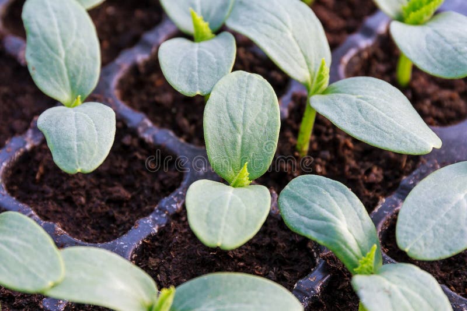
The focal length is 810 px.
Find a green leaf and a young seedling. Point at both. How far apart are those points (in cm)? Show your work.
Green leaf: pixel (376, 115), depth: about 23.9 cm
Young seedling: pixel (234, 160), depth: about 23.7 cm
Gap in the image plane: about 4.4 cm
Depth gap = 23.9 - 23.7 = 0.2 cm
Straight-line distance = sqrt(gap in the image plane^2 + depth gap^2) = sqrt(4.4^2 + 0.2^2) = 4.4 cm
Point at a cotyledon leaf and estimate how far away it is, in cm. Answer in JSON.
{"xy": [79, 135], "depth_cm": 23.5}
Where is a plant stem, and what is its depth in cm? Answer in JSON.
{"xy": [404, 70], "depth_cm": 30.1}
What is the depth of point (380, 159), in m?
0.28
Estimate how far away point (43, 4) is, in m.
0.27
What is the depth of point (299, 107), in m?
0.29
